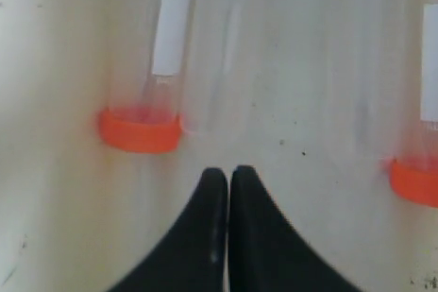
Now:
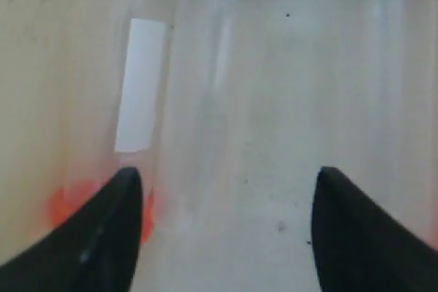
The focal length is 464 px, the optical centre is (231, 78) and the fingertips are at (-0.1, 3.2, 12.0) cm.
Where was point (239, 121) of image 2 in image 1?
[250, 54]
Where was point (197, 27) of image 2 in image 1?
out of view
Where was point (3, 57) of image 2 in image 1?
out of view
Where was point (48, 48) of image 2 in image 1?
out of view
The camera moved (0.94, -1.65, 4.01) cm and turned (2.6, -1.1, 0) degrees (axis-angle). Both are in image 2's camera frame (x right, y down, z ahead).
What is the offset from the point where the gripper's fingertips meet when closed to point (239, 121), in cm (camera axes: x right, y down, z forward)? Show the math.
Same point in image 1: (250, 54)
Lens distortion: small
Without the rotation = (250, 54) rotated by (-2.6, 1.1, 0) degrees = (259, 75)
Disparity in y = 75 − 121 = -46 px
Pixels from centre = 75 − 78 = -3 px
Depth = (focal length × move down − pixels from centre × move ahead) / disparity = (464 × (-1.65) − (-3) × 4.01) / (-46) = (-765.6 − (-12.03)) / (-46) = -753.57 / (-46) = 16.4 cm
Right of the camera = (x − centre x) × depth / focal length = (239 − 231) × 16.4 / 464 = 0.3 cm
Down from the camera = (y − centre y) × depth / focal length = (121 − 78) × 16.4 / 464 = 1.5 cm
From the fingertips = (right, down, depth) − fingertips = (0.3, 1.5, 16.4) − (-0.1, 3.2, 12.0) = (0.4, -1.7, 4.4) cm
If I closed now, would that point be between the fingertips? no
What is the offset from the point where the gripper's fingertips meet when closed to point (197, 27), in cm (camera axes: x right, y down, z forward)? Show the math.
Same point in image 1: out of view, so can't triangulate
Estimated depth ≈ 16.4 cm
Right of the camera = (x − centre x) × depth / focal length = (197 − 231) × 16.4 / 464 = -1.2 cm
Down from the camera = (y − centre y) × depth / focal length = (27 − 78) × 16.4 / 464 = -1.8 cm
From the fingertips = (right, down, depth) − fingertips = (-1.2, -1.8, 16.4) − (-0.1, 3.2, 12.0) = (-1.1, -5.0, 4.4) cm
If I closed now, would that point be between the fingertips? no
